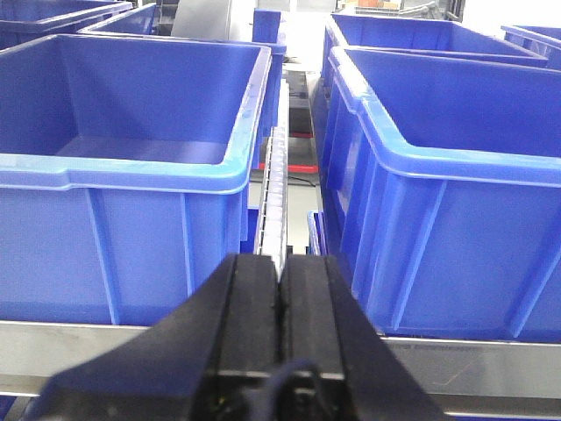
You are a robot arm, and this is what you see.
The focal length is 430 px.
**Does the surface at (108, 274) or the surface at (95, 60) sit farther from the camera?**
The surface at (95, 60)

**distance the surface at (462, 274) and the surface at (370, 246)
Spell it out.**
Three inches

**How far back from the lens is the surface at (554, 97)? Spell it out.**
Twenty-four inches

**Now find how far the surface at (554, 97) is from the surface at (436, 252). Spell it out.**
Seventeen inches

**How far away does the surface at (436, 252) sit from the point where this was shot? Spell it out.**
Thirteen inches

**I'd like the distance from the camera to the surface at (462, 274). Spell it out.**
Thirteen inches

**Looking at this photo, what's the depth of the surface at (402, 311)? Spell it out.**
Fourteen inches

